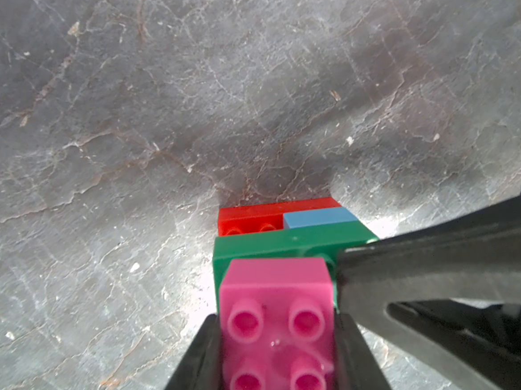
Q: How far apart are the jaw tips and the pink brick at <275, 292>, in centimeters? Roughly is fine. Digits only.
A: 2
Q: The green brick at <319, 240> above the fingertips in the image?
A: yes
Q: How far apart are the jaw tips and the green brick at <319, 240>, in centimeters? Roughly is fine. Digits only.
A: 4
